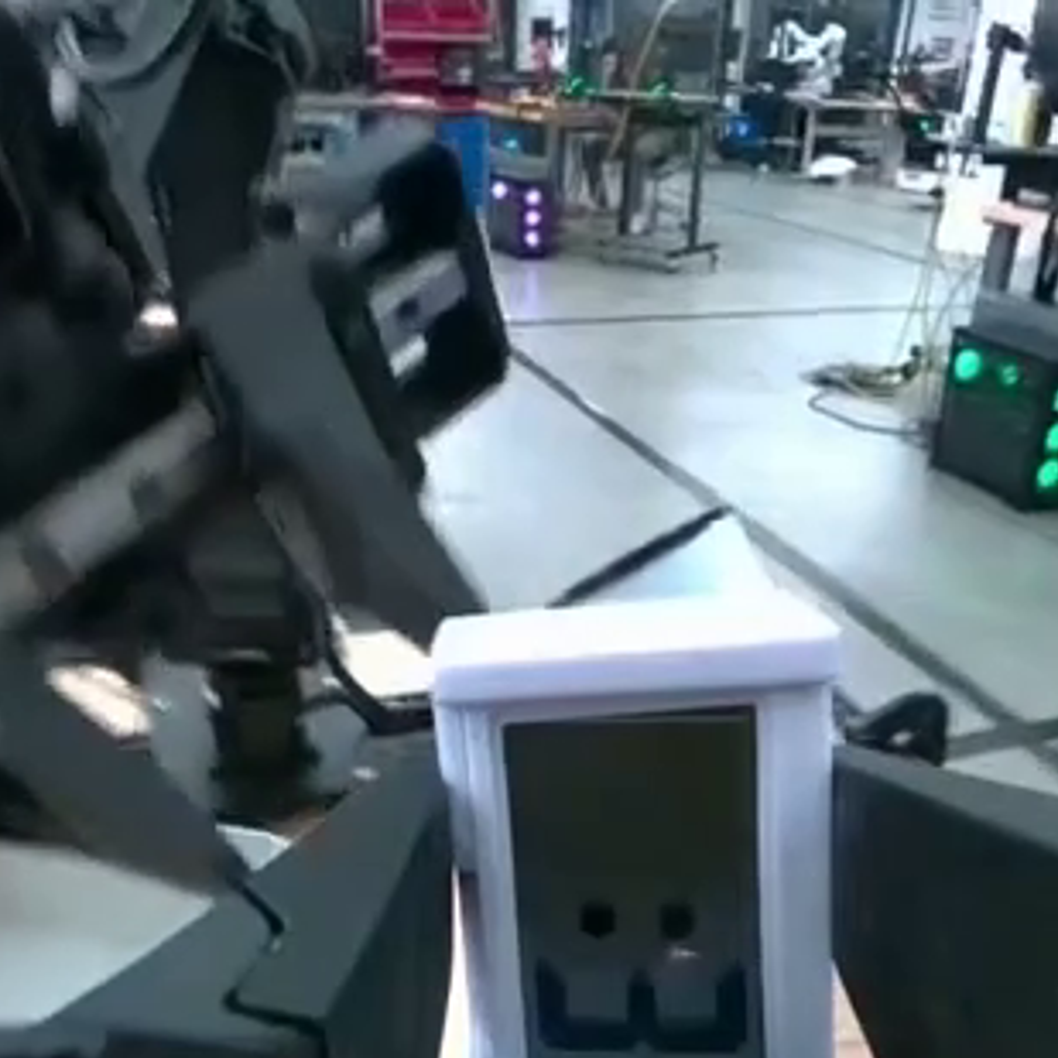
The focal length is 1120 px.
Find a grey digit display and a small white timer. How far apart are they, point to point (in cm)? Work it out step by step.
Grey digit display: at (631, 789), depth ~ 9.6 cm
Small white timer: at (631, 713), depth ~ 9.5 cm
Offset across the image ~ 0.7 cm
Depth offset = 9.6 - 9.5 = 0.1 cm
Straight-line distance = sqrt(offset across the image**2 + depth offset**2) = sqrt(0.7**2 + 0.1**2) = 0.7 cm
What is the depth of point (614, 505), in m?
3.434
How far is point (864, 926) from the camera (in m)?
0.090
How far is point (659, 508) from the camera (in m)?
3.422
